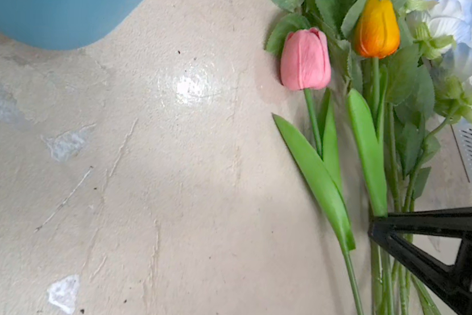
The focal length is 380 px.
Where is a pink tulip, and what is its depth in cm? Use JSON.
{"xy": [305, 57], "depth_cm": 27.4}
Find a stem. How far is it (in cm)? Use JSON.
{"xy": [308, 95], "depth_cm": 28.9}
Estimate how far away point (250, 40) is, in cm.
28.5
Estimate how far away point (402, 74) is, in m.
0.318
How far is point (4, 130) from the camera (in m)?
0.182
